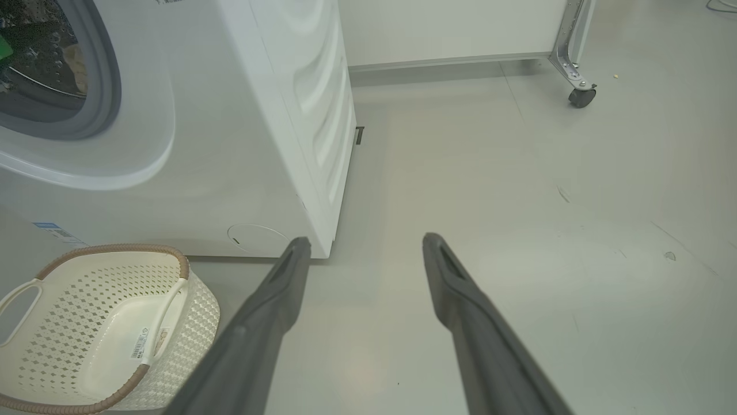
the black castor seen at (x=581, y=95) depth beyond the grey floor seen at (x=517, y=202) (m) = 0.151
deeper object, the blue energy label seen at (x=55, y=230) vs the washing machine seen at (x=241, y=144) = blue energy label
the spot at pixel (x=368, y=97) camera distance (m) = 0.902
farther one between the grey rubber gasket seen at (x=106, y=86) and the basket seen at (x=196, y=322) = basket
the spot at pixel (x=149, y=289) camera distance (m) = 0.516
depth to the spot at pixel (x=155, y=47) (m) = 0.249
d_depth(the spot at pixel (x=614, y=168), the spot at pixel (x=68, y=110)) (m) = 0.240
